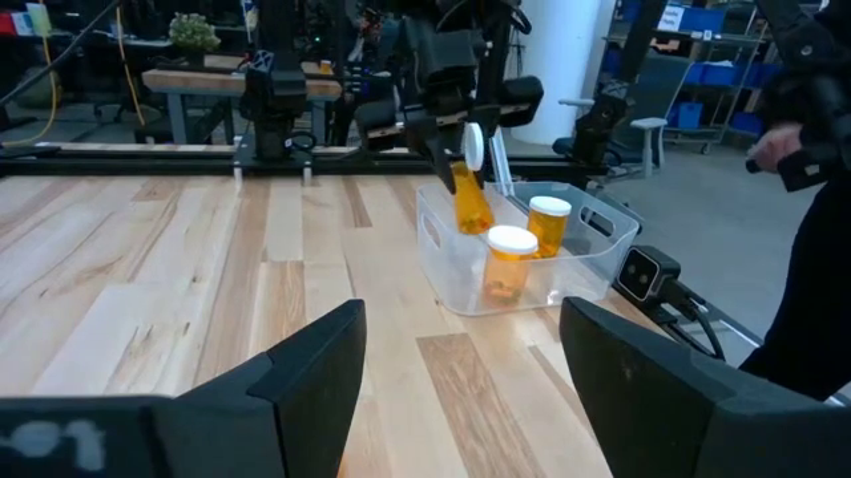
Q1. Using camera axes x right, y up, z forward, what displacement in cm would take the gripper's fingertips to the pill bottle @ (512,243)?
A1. [6.5, 1.9, 27.5]

